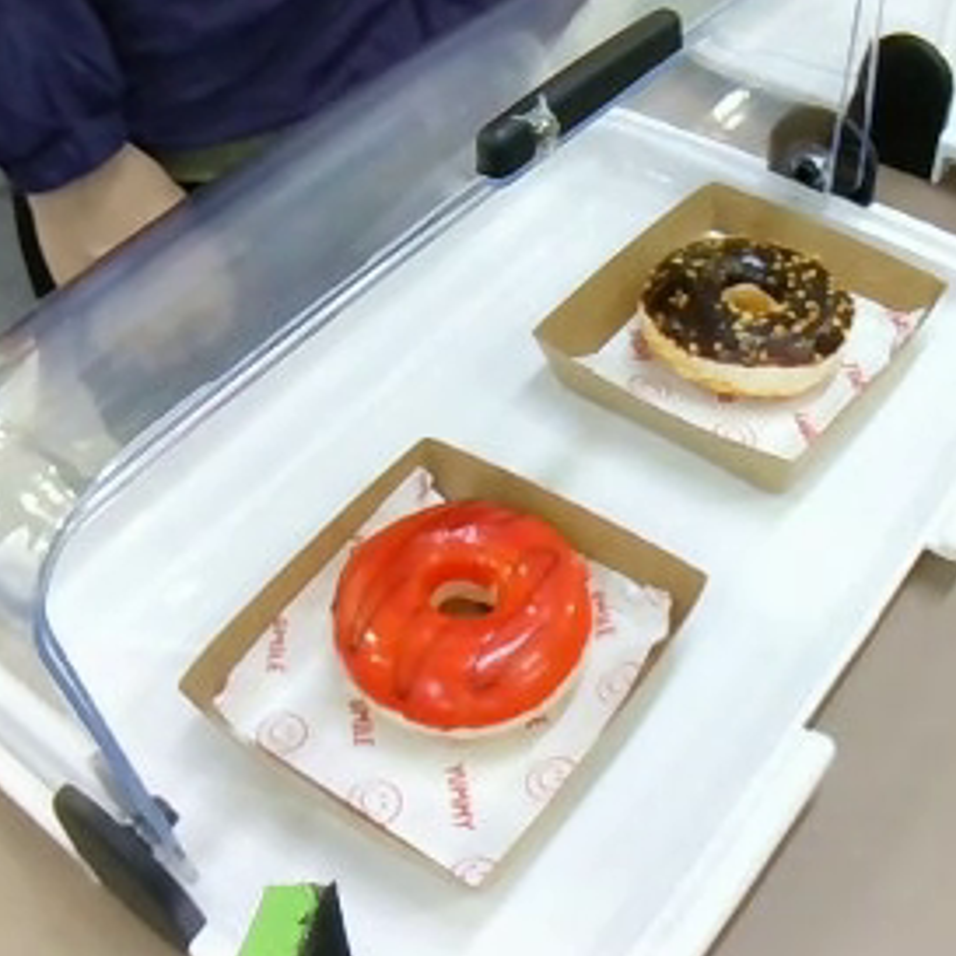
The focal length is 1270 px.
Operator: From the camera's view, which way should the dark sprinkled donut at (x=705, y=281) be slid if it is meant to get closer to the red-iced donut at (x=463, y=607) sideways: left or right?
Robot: Left
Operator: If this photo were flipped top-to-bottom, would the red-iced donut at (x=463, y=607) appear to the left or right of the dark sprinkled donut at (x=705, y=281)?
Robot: Left
